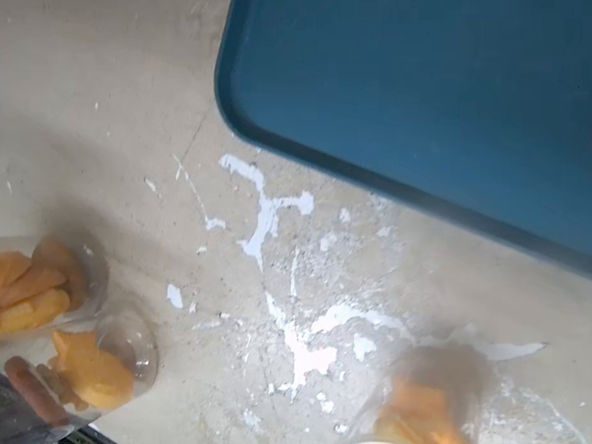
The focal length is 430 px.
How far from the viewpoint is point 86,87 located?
351 mm

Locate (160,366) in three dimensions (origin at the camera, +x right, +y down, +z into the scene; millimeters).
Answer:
(-97, 101, 331)

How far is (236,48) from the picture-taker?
29.0 centimetres

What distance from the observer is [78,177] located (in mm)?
357

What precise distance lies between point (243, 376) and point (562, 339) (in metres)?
0.208

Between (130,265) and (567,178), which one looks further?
(130,265)

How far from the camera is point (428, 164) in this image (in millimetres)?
241

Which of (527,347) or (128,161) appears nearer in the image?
(527,347)

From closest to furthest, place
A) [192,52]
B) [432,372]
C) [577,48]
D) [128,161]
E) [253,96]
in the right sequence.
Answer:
[577,48] < [432,372] < [253,96] < [192,52] < [128,161]

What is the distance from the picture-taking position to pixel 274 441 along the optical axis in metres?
0.291

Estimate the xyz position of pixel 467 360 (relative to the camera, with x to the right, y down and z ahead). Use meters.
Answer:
(0.102, 0.076, 0.234)

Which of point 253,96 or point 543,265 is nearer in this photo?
point 543,265

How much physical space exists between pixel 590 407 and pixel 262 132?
0.247m

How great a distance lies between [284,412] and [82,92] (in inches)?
10.06

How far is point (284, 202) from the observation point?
0.285 meters

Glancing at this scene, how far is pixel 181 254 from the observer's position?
320 mm

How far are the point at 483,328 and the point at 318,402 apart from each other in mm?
118

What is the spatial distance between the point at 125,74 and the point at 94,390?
7.90 inches

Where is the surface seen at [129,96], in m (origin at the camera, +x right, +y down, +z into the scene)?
(-0.110, -0.077, 0.335)

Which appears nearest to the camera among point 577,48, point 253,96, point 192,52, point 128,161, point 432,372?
point 577,48

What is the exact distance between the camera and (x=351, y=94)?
26.1 centimetres

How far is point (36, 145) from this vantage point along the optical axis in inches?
14.70

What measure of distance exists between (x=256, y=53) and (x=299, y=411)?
0.708ft
